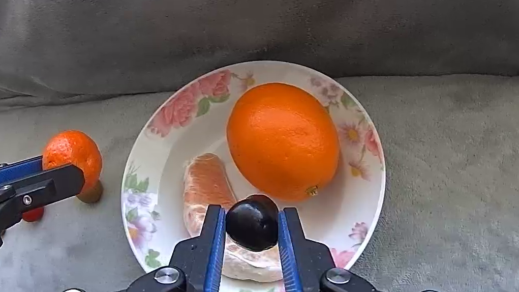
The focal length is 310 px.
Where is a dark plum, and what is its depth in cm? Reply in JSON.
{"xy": [252, 224], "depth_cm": 12.2}
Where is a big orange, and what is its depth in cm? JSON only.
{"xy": [282, 141], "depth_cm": 16.9}
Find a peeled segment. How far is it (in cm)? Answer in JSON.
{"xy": [207, 186], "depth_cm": 21.0}
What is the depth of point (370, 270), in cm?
17.4
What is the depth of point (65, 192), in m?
0.152
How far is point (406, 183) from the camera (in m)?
0.193
